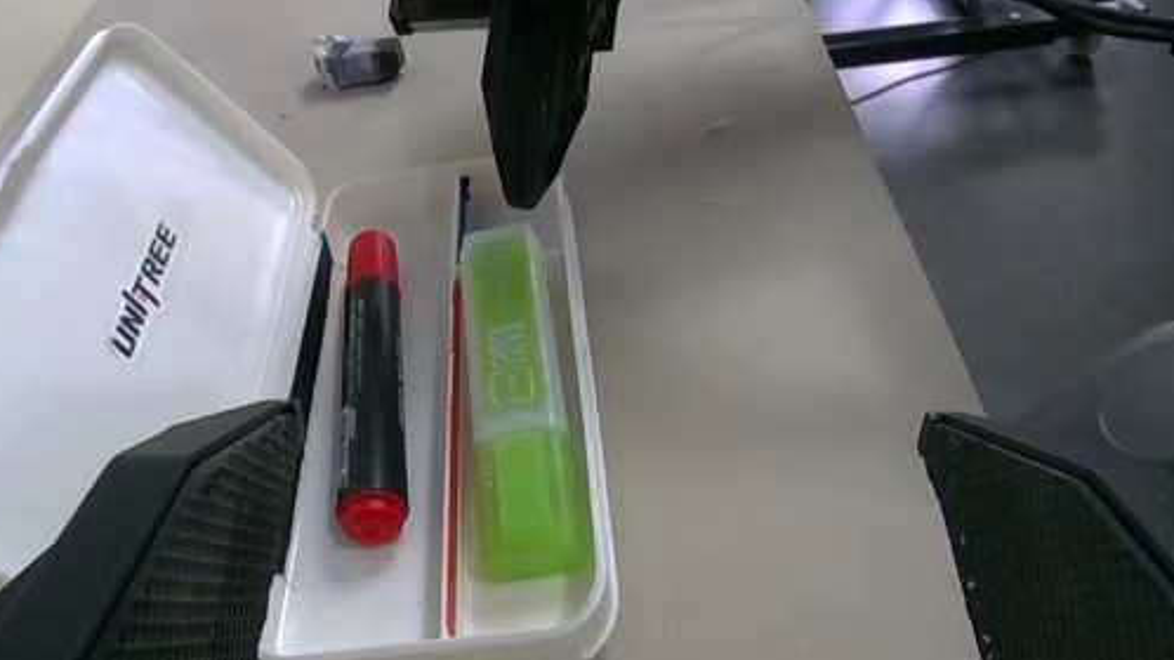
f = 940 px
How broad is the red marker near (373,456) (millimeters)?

16

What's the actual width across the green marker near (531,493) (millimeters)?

24

